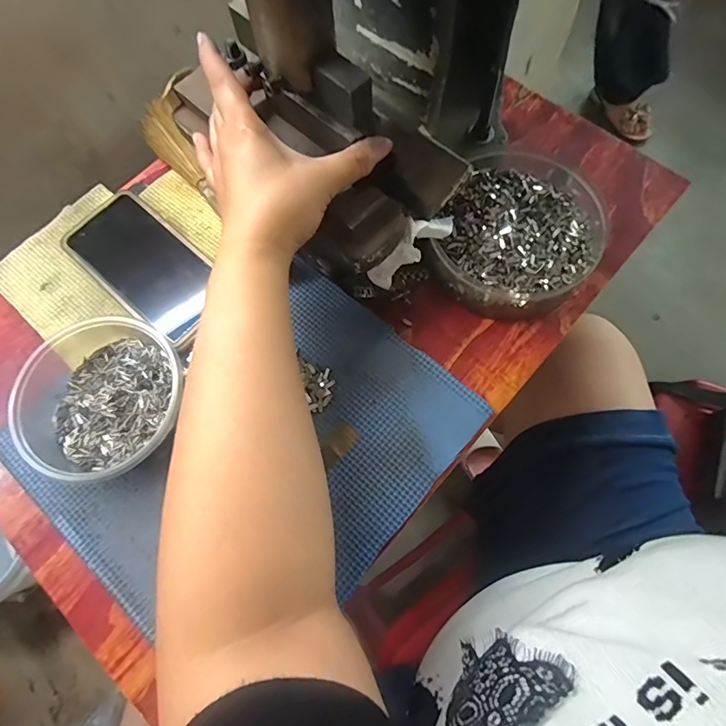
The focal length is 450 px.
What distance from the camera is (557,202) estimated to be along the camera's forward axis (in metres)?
0.37

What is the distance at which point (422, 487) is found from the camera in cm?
32.3

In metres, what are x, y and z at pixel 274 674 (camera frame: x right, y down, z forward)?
(-0.035, 0.125, 0.179)

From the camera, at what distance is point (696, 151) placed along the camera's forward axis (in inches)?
53.98

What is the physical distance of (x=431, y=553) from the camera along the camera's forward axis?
37.41 inches

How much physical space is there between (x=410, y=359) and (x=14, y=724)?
37.46 inches

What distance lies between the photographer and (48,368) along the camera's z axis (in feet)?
1.18

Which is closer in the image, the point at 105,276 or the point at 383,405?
the point at 383,405

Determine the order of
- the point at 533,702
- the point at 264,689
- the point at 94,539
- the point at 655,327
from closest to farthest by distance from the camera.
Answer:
the point at 264,689 → the point at 533,702 → the point at 94,539 → the point at 655,327

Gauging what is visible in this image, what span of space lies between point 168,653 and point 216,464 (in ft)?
0.26

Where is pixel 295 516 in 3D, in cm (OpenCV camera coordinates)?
(-3.4, 7.6, 22.4)

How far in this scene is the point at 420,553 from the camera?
957 millimetres

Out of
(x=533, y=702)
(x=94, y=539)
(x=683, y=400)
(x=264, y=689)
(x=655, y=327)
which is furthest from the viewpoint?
(x=655, y=327)

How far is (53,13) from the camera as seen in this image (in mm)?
427

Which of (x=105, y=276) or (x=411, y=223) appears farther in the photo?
(x=105, y=276)

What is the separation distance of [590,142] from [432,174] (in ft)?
0.69

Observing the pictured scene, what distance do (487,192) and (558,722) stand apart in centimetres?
33.9

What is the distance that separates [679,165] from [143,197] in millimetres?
1657

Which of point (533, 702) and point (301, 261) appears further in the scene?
point (301, 261)

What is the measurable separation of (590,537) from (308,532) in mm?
331

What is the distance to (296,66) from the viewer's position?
271 mm

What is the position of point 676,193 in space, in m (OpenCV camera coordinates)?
(0.286, -0.155, 0.408)

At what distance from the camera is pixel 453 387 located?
13.54 inches
